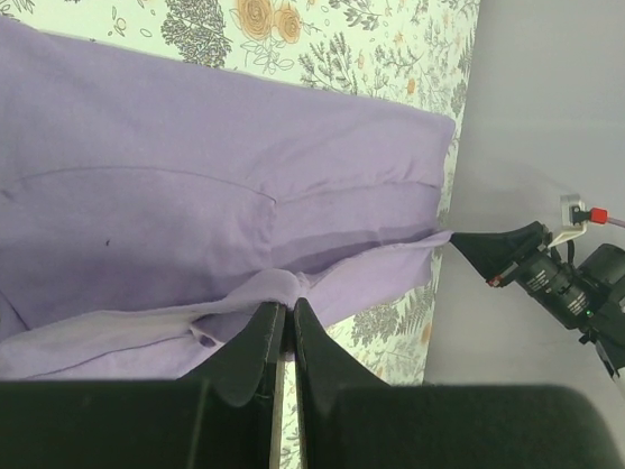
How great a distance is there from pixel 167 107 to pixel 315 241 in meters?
0.210

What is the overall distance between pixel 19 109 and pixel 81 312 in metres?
0.116

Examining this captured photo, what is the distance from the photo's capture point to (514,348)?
2.509 ft

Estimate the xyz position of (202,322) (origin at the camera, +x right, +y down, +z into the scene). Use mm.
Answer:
(-74, 59, 291)

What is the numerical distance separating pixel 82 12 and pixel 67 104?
1.98 inches

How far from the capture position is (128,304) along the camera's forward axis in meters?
0.278

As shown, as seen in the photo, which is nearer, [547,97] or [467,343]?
[547,97]

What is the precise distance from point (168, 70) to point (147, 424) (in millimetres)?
290

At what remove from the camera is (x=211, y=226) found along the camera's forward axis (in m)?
0.329

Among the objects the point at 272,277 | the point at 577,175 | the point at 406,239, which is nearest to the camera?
the point at 272,277

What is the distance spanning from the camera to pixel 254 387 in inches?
2.85

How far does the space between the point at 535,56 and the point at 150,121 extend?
65.8cm

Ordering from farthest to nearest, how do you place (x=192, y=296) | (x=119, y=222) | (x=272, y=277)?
1. (x=192, y=296)
2. (x=119, y=222)
3. (x=272, y=277)

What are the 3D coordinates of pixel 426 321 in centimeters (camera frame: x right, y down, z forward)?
(20.1, 15.4, 78.2)

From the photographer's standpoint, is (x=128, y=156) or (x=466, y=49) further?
(x=466, y=49)

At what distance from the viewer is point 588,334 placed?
606 millimetres

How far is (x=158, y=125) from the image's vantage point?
0.283 meters

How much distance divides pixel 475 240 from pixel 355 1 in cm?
37.2

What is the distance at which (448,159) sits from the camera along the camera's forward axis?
72.6 centimetres

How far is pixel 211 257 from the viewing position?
1.093 ft

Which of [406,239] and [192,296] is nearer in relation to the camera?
[192,296]

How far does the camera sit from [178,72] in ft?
0.948

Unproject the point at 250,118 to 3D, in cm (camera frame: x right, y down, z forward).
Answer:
(-4.9, -9.1, 34.9)
